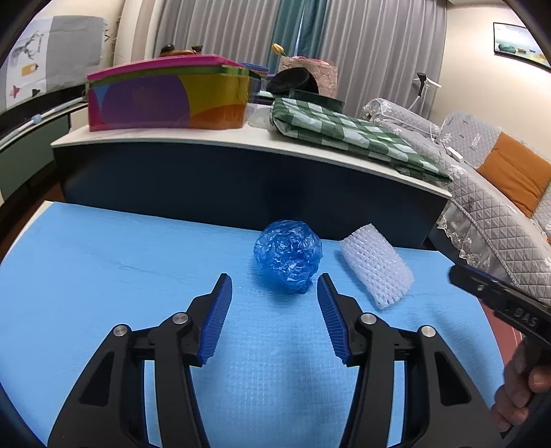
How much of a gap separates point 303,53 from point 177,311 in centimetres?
209.2

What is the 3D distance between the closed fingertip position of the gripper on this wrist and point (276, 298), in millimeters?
59

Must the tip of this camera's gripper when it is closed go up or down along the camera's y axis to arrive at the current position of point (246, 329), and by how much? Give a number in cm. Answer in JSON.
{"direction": "down", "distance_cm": 4.8}

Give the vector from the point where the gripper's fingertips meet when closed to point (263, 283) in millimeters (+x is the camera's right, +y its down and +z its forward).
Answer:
(-11, 20, 61)

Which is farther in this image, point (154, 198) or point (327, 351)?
point (154, 198)

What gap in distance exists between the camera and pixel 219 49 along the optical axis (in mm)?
1386

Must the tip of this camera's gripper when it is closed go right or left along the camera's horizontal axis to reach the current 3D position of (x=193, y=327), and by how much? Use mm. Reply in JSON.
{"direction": "left", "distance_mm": 31}

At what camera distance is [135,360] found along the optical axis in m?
0.053

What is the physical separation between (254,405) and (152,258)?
0.162 metres

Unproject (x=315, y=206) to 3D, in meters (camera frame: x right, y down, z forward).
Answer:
(0.044, -0.020, 0.229)

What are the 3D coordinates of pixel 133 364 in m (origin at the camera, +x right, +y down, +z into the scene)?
(-0.051, 0.049, 0.050)

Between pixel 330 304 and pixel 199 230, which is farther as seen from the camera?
pixel 199 230

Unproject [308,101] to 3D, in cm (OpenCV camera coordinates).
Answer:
(7.6, -28.2, 42.4)

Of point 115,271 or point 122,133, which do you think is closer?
point 115,271

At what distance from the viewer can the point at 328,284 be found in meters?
0.102

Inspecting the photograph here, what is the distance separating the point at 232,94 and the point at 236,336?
234 millimetres

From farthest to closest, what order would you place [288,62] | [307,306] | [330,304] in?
[288,62] → [307,306] → [330,304]

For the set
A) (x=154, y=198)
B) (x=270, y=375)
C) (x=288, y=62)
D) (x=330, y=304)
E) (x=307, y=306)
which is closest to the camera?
(x=330, y=304)

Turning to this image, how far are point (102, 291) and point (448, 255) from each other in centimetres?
101.0

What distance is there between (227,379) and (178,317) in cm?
8.7

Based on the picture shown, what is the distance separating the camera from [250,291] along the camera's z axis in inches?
7.19

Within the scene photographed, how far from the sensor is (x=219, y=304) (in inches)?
3.51

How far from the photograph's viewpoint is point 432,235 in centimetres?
77.4

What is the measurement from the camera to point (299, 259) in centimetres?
16.7

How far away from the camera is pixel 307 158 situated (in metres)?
0.197

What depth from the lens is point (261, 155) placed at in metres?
0.195

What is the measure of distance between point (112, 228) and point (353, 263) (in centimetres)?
28.3
